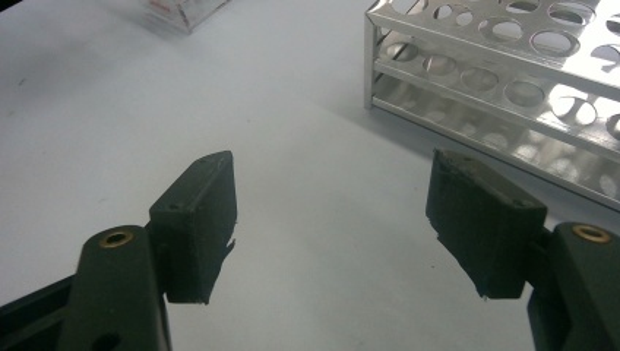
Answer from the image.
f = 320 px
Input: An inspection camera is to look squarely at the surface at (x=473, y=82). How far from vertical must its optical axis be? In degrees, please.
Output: 71
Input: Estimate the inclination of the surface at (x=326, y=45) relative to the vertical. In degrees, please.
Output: 90
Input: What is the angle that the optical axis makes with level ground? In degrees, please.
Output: 58
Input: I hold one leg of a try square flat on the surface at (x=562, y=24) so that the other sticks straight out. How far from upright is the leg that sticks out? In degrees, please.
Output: 1
